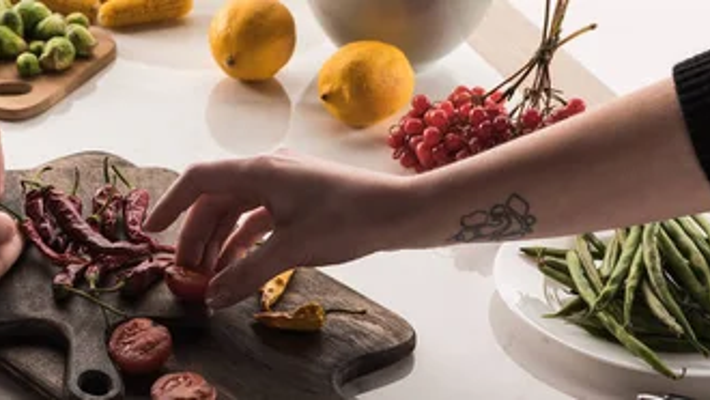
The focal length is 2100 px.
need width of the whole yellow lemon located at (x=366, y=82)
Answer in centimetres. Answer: 7
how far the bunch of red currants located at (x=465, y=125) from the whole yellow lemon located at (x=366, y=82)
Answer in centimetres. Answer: 10
